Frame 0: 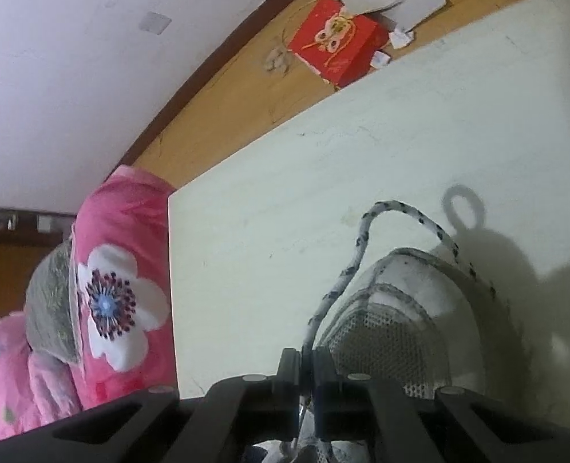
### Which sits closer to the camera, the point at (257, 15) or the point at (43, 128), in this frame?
the point at (257, 15)

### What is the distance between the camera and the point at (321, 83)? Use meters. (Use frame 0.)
1.090 metres

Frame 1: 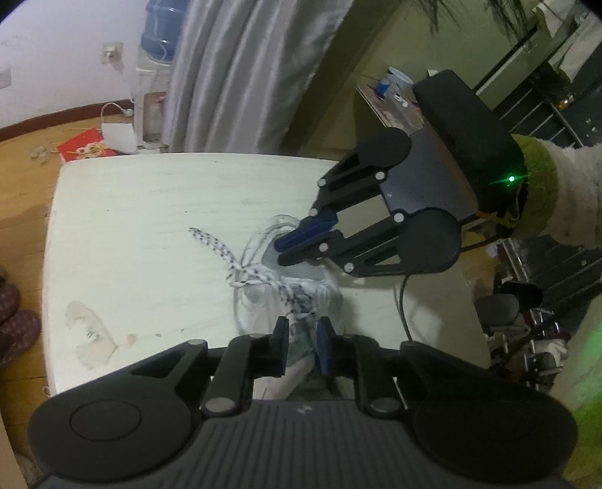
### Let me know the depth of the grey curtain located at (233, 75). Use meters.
0.652 metres

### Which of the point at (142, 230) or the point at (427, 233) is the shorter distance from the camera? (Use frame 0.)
the point at (427, 233)

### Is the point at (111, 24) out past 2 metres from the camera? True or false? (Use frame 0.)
false

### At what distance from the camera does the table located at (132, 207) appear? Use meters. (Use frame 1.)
0.246 metres

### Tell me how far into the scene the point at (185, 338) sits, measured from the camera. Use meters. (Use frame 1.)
0.218 metres

